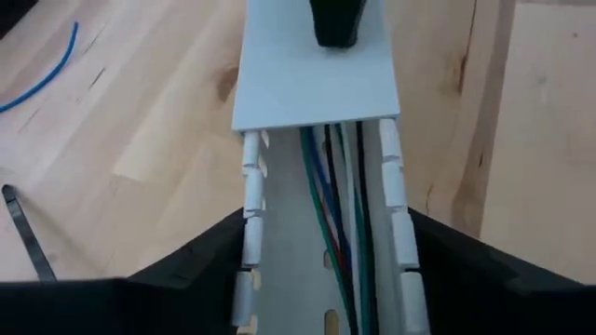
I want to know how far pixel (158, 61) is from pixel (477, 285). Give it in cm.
20.2 cm
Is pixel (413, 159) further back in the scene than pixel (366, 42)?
Yep
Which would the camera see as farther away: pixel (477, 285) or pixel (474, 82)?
Pixel (474, 82)
